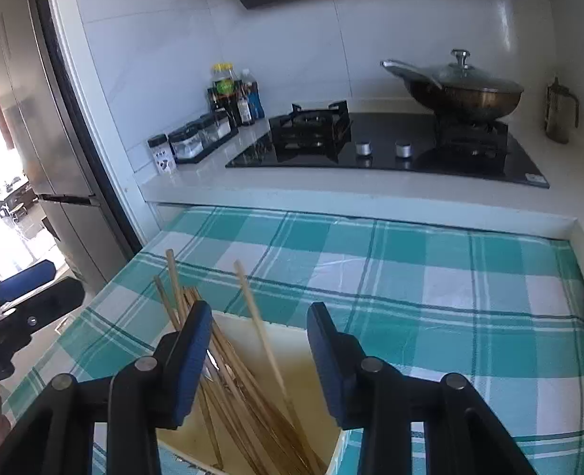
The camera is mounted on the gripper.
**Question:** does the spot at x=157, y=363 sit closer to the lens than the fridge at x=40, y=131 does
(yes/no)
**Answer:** yes

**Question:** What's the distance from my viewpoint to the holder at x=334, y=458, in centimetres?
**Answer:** 14 cm

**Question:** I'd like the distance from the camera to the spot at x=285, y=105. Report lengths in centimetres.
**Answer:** 103 cm

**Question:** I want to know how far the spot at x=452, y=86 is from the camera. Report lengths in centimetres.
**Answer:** 46 cm

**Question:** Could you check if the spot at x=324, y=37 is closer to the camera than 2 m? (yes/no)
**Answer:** yes

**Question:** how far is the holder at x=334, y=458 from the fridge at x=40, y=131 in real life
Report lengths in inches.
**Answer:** 47 in

